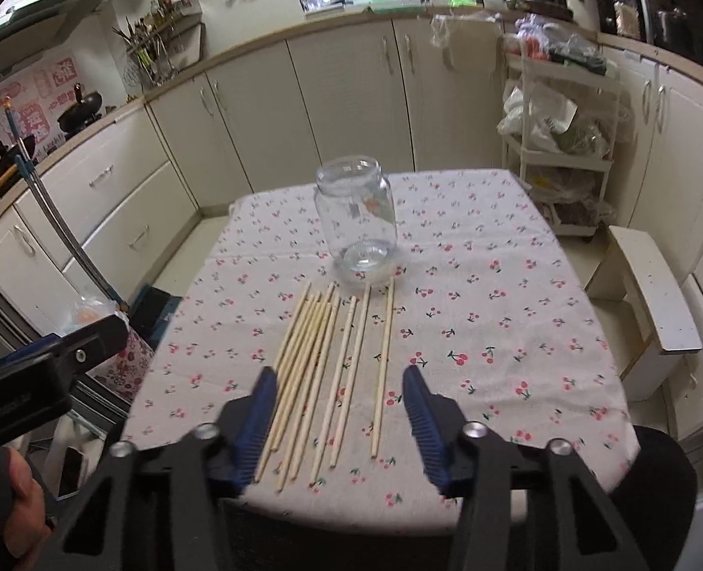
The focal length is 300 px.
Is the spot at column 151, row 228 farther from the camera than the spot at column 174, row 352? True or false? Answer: true
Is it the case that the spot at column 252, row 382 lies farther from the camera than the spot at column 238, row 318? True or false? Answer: false
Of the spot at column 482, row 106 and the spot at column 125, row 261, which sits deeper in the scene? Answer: spot at column 125, row 261
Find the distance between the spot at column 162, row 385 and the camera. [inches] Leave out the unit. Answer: 11.0
